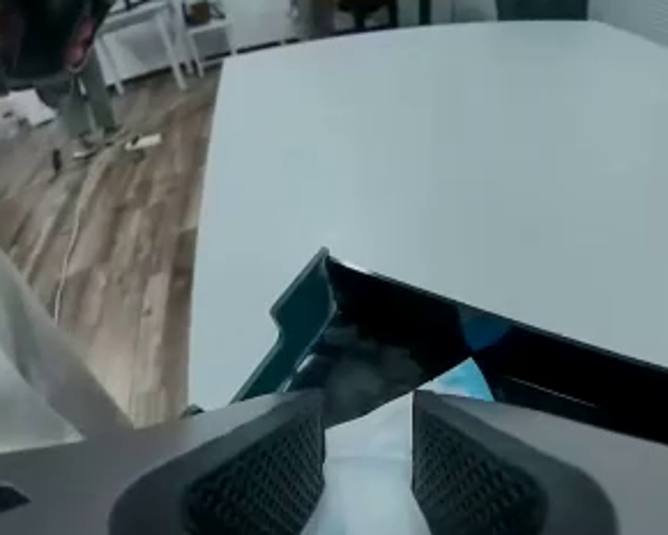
**Question:** At what distance from the camera does the spot at pixel (482, 250) appear? No need to be exact.
**Answer:** Roughly 222 millimeters from the viewpoint.

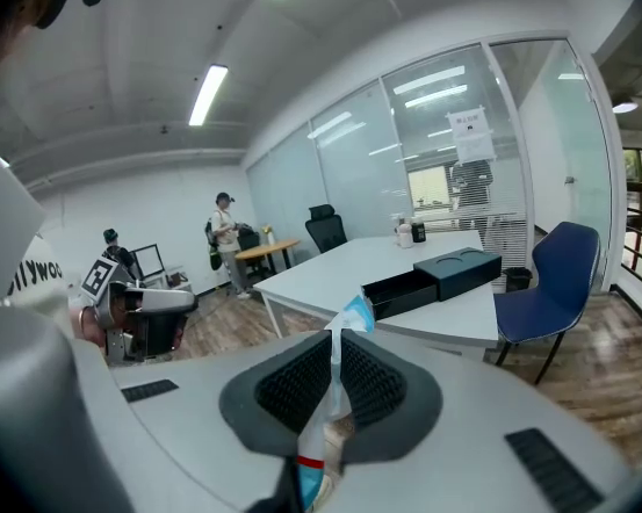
**Question:** At what distance from the camera does the box located at (433, 271) appear? No need to be exact.
**Answer:** Roughly 433 millimeters from the viewpoint.

